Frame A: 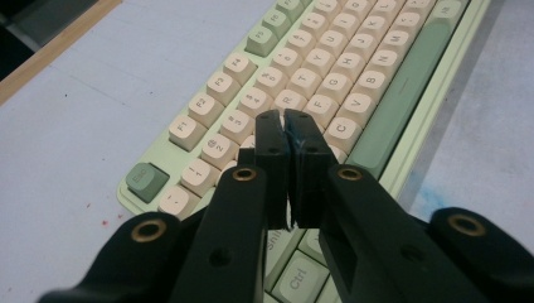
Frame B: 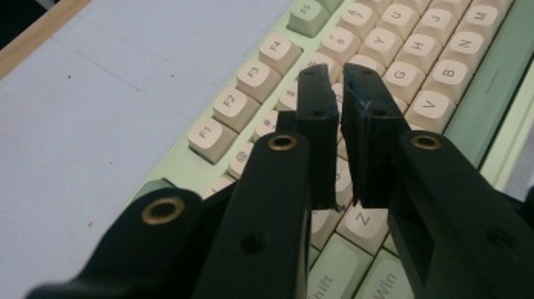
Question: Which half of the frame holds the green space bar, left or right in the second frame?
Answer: right

